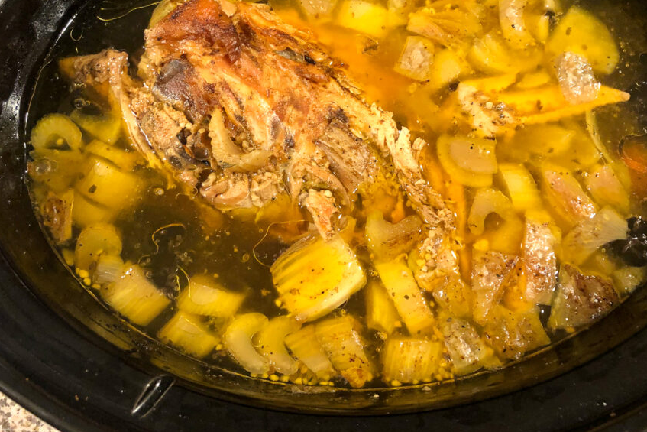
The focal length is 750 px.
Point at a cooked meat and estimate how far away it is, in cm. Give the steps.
Pixel: (263, 119)
Edges: (66, 60), (451, 223)
Apparent size = √((451 - 66)² + (223 - 60)²) = 418 px
Real size ≈ 16.9 cm
Depth = focal length · real size / apparent size = 750 · 16.9 / 418 = 30.3 cm
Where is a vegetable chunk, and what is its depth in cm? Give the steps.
Pixel: (316, 277)
Edges: (278, 293), (357, 260)
Apparent size = √((357 - 278)² + (293 - 260)²) = 86 px
Real size ≈ 3.4 cm
Depth = focal length · real size / apparent size = 750 · 3.4 / 86 = 29.7 cm
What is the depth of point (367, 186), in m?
0.31
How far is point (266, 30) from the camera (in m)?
0.31
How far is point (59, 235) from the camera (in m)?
0.31
